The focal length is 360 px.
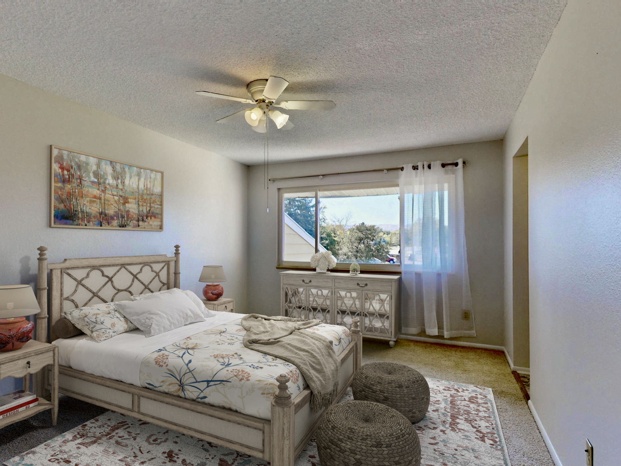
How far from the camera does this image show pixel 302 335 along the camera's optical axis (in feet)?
9.48

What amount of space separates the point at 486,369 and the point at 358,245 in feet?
7.40

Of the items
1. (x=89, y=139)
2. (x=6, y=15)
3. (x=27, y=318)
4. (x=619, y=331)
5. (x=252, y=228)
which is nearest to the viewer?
(x=619, y=331)

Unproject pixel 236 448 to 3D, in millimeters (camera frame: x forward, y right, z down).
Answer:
(2074, -436, 1251)

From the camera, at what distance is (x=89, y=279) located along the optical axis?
3.15 m

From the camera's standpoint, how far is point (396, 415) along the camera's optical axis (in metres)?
2.27

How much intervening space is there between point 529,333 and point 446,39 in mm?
2409

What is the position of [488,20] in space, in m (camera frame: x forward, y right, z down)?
(2.18, 0.99, -1.21)

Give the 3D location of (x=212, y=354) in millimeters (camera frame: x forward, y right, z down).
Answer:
(2407, -676, 826)

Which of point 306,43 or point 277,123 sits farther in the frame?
point 277,123

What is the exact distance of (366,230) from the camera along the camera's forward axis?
553 centimetres

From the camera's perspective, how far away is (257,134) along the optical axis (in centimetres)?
422

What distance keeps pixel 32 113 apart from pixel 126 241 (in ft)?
4.73

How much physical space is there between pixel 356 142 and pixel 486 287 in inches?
97.2

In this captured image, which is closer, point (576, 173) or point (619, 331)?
point (619, 331)

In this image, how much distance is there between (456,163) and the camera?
16.3 feet

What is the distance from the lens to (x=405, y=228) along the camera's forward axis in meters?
5.17

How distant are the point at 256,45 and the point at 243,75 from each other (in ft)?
1.47

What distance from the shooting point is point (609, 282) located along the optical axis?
159cm

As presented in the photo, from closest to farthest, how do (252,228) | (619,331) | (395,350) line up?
(619,331)
(395,350)
(252,228)

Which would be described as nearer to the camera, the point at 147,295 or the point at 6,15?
the point at 6,15

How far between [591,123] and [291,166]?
14.5 ft

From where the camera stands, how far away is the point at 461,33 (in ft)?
7.61
